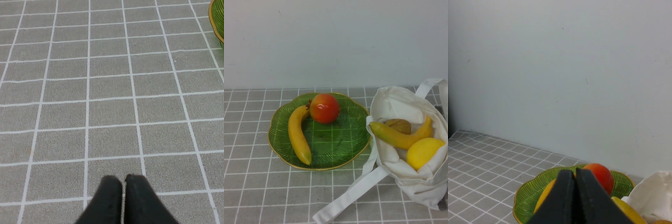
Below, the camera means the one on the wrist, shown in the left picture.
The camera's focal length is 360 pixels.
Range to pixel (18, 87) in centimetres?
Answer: 39.0 centimetres
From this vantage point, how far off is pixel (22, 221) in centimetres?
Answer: 26.5 centimetres
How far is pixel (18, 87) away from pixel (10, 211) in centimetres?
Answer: 15.7 centimetres
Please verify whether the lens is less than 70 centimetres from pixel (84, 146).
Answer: yes
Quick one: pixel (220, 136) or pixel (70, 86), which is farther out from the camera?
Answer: pixel (70, 86)
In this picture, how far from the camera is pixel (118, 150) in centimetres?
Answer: 31.3 centimetres
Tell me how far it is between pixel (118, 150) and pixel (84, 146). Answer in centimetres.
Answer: 3.1 centimetres
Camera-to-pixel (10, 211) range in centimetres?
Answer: 27.3 centimetres
